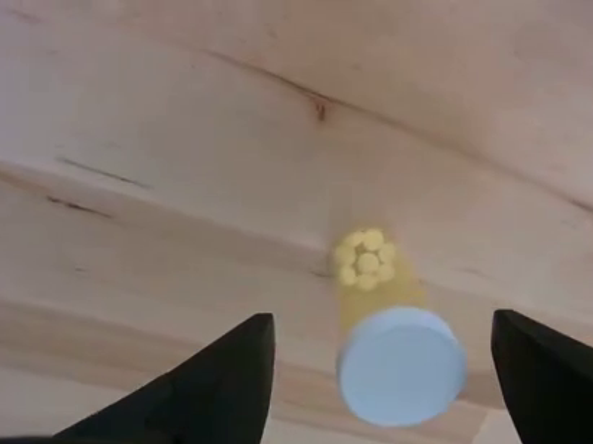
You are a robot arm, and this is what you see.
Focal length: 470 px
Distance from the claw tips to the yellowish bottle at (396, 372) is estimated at 0.7 inches.
